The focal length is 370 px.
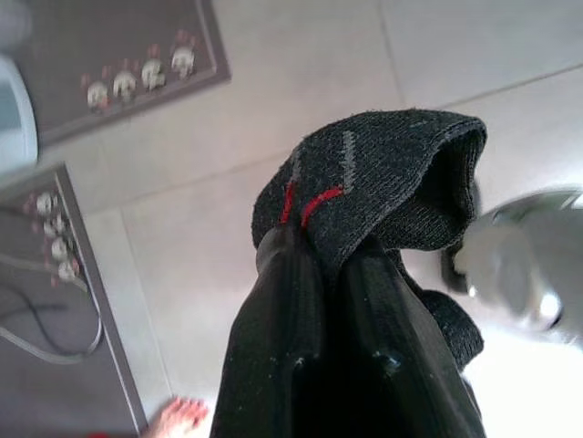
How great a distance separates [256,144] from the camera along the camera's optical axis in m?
0.666

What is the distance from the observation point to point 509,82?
22.69 inches

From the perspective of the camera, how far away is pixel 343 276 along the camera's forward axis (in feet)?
0.230

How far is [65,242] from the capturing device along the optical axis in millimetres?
760

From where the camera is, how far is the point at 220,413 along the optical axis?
5.5cm

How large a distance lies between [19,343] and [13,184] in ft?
1.192

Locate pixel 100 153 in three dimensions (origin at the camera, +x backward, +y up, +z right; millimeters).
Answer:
(-741, 122, -396)

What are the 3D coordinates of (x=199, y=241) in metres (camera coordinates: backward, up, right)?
(-0.707, -0.052, -0.187)

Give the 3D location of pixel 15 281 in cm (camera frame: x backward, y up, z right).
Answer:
(-81.1, -15.0, -62.7)

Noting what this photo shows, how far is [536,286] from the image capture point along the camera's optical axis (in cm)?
24.2

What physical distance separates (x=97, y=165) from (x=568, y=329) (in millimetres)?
791

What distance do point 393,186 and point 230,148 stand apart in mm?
628

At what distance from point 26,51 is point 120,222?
416 mm

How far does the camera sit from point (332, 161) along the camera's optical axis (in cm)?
9.0

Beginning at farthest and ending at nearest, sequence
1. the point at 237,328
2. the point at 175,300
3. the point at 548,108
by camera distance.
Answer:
the point at 175,300 → the point at 548,108 → the point at 237,328

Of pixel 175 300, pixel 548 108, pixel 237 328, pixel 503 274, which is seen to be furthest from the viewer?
pixel 175 300

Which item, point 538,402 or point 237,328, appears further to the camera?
point 538,402

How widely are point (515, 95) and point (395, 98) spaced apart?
0.181 m

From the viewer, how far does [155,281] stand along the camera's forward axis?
745 mm

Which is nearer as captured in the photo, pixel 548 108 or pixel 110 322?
pixel 548 108

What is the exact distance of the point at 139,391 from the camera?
789mm

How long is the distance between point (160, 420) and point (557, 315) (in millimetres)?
782

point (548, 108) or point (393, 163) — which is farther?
point (548, 108)
